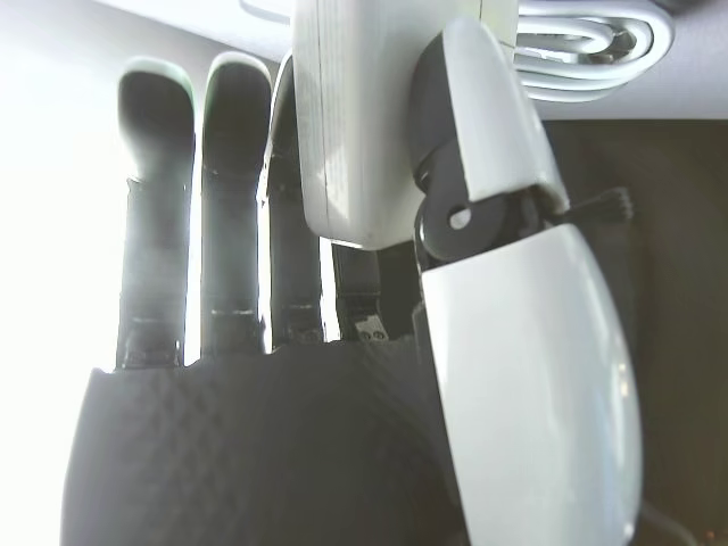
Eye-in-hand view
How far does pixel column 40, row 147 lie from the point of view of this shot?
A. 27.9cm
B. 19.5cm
A
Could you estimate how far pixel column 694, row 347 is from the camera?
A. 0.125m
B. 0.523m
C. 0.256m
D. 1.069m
B
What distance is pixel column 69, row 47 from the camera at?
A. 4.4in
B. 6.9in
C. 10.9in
C
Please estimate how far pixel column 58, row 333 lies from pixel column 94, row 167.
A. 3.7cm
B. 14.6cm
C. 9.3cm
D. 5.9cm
B
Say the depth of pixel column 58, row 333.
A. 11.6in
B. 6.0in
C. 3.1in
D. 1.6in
A
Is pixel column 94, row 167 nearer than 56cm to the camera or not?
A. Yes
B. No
A
